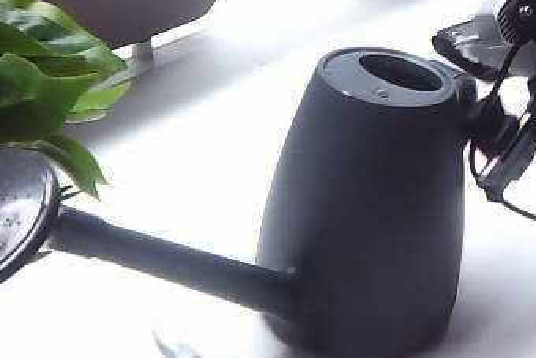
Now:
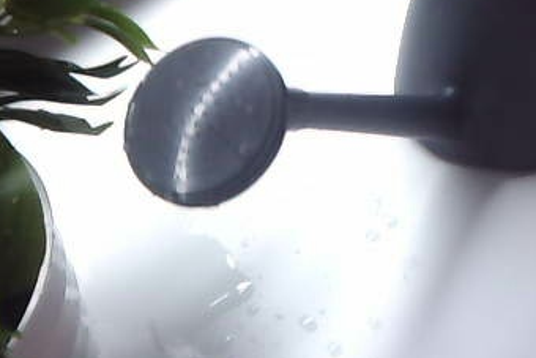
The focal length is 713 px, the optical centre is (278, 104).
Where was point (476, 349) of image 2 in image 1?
out of view
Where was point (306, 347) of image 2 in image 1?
out of view
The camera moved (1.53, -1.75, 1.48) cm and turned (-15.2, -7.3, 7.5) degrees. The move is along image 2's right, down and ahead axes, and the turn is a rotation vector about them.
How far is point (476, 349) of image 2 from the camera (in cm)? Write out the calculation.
Same point in image 1: out of view, so can't triangulate
Estimated depth ~ 37.2 cm
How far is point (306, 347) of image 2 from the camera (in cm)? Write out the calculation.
Same point in image 1: out of view, so can't triangulate
Estimated depth ~ 38.4 cm
